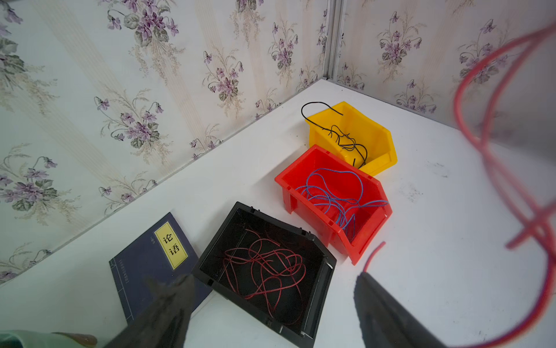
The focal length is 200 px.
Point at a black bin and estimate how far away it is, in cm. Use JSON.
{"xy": [319, 274], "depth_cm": 28.3}
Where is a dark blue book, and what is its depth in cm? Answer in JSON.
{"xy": [159, 256], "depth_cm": 35.8}
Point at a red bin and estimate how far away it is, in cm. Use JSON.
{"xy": [371, 216], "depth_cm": 33.1}
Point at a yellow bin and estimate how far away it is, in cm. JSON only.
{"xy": [354, 123], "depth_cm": 47.4}
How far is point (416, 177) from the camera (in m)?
0.424
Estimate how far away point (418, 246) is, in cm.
33.8
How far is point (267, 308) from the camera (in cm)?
29.8
